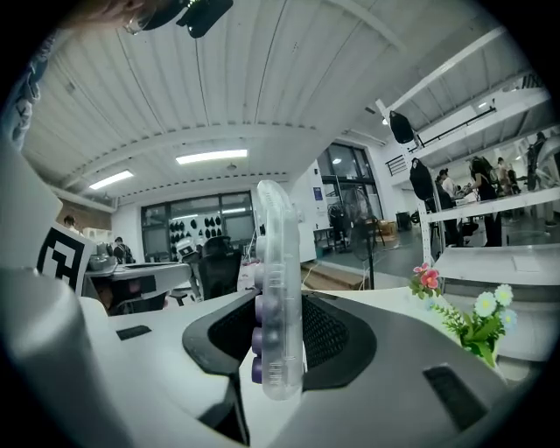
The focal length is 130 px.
> For this image, determine the depth of pixel (380, 127). Give it in m.
4.26
> Using depth, how far is pixel (380, 127) from pixel (307, 178)? Give it in m.
4.60
> Please tell me the depth of pixel (283, 114) as seen from the camera. Give it in m.
1.68
> Let me know the depth of pixel (307, 178). Give it in m.
4.11
> Where along the depth axis is pixel (322, 164), counting from the camera? Give it in m.
4.84
